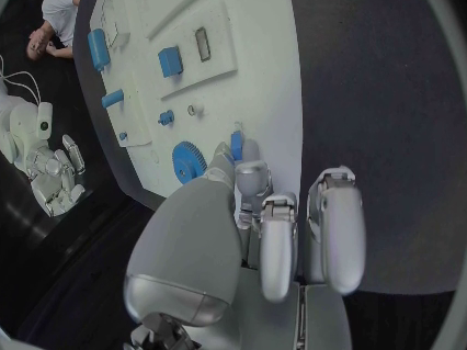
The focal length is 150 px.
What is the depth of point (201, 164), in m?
0.182
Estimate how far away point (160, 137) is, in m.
0.225
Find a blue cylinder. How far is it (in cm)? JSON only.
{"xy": [118, 96], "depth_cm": 20.1}
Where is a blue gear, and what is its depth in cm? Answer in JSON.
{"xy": [188, 161], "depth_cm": 18.7}
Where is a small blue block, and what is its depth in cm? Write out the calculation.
Pixel: (169, 58)
Edges: (167, 49), (174, 75)
Apparent size = sqrt((174 - 167)^2 + (75 - 49)^2) = 27 px
True size: about 2.3 cm
Depth = focal length * true size / apparent size = 150 * 2.3 / 27 = 12.8 cm
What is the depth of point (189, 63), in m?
0.128
